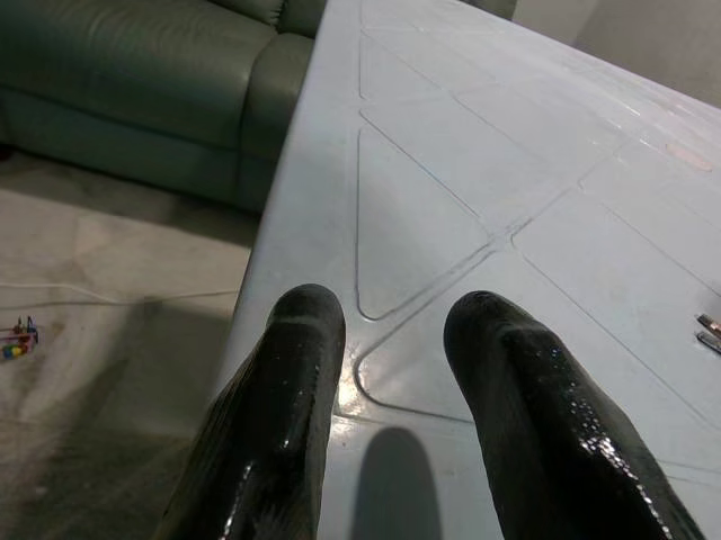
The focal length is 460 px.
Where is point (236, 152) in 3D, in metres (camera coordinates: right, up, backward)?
(-0.282, 0.252, -0.971)

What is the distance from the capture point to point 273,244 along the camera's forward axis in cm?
14.8

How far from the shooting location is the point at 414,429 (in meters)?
0.113

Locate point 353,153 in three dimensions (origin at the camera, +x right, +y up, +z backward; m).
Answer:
(-0.007, 0.053, -0.208)

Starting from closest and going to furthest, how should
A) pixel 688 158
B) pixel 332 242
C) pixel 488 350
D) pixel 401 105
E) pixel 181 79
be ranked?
pixel 488 350 < pixel 332 242 < pixel 401 105 < pixel 688 158 < pixel 181 79

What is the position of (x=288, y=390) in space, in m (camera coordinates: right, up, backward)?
(-0.011, -0.017, -0.064)

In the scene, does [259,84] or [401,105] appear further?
[259,84]

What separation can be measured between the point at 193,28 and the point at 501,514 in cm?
108.8

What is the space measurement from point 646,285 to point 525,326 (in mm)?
168

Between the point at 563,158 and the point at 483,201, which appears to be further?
the point at 563,158

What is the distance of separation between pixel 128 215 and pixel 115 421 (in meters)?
0.478

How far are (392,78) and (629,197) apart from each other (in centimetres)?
17.8

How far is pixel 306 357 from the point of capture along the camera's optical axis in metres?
0.071

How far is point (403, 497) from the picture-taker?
101mm

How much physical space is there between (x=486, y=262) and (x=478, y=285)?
0.054 ft

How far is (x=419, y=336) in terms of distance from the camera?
0.445 ft

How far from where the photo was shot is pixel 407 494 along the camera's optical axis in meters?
0.101

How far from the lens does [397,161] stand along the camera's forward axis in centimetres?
21.7

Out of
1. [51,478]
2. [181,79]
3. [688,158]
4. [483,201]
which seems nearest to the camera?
[483,201]

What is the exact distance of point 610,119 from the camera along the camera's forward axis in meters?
0.454

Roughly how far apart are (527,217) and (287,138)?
0.121 m

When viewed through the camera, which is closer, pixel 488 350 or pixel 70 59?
pixel 488 350

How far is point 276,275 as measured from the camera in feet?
0.451
